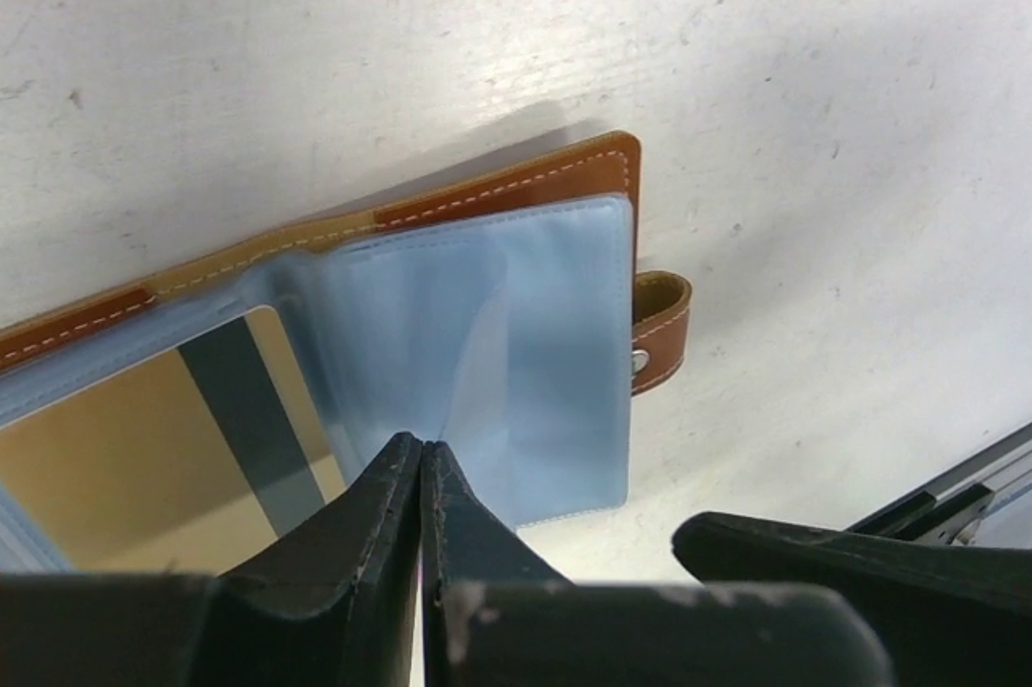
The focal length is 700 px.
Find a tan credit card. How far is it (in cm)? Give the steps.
Location: (169, 469)
Opposite edges: (44, 531), (312, 405)
Size in pixels = sqrt((312 - 44)^2 + (531 - 405)^2) = 296 px
Real size: about 5.6 cm
Depth = focal length * real size / size in pixels = 700 * 5.6 / 296 = 13.2 cm
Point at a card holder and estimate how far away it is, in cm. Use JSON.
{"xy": [588, 169], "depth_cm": 15.1}
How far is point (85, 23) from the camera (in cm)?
10.2
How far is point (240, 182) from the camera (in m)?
0.125
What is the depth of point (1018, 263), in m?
0.298
